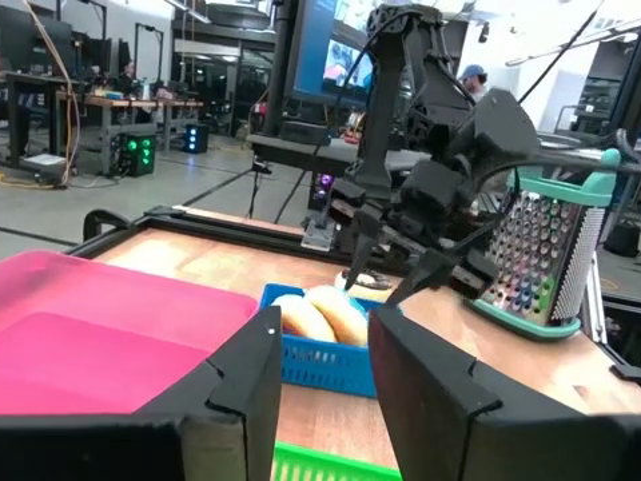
<question>How much distance separates the camera from the surface at [481, 111] (metres)?</question>
<answer>0.42</answer>
<question>How much distance separates the camera from the surface at [212, 107] (metres)?</question>
<answer>5.02</answer>
<question>What depth would a depth sensor at the camera report for the surface at [12, 80] (metres)?</question>
<answer>3.40</answer>
<question>What distance is the surface at [506, 166] from the camera at (metres)?</question>
<answer>0.42</answer>
<question>How far are the surface at [74, 171] and the surface at [506, 166] from each other (metres)?</question>
<answer>4.41</answer>
<question>Which one's nearer, the surface at [74, 171] or the surface at [233, 147]?</question>
<answer>surface at [74, 171]</answer>
<question>Estimate the camera's range to the surface at [557, 334]. [metres]</question>
<answer>0.60</answer>
